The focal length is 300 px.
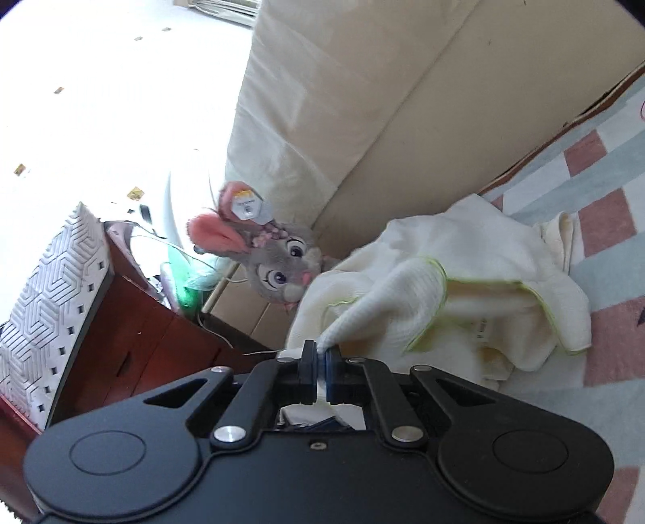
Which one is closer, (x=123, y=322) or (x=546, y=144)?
(x=546, y=144)

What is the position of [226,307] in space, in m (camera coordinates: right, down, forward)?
(-0.276, 0.076, 0.931)

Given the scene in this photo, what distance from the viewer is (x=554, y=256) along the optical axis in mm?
236

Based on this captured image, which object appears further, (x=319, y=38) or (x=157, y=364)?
(x=157, y=364)

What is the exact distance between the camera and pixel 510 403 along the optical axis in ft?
0.202

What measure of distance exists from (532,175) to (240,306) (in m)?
0.852

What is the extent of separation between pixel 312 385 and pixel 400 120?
526 millimetres

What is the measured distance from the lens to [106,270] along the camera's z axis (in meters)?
0.551

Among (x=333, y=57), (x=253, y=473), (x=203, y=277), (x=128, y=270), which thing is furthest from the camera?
(x=203, y=277)

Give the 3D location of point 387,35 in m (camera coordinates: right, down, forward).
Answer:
(0.115, -0.387, 0.344)

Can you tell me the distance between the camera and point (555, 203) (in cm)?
27.3

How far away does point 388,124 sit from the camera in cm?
49.5

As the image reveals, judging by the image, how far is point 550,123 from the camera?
1.018 ft

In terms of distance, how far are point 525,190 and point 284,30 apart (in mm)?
501

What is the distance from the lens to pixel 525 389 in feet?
0.673

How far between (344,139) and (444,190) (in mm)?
230

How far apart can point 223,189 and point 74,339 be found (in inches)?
19.67

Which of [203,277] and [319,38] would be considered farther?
[203,277]

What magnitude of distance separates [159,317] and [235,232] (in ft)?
0.906

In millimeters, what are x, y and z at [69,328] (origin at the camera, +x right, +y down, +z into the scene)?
(-557, 102, 516)

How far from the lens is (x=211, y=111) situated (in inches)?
38.41

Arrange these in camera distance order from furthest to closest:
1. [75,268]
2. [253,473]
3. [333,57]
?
[75,268] > [333,57] > [253,473]

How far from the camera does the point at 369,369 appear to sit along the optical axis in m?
0.093
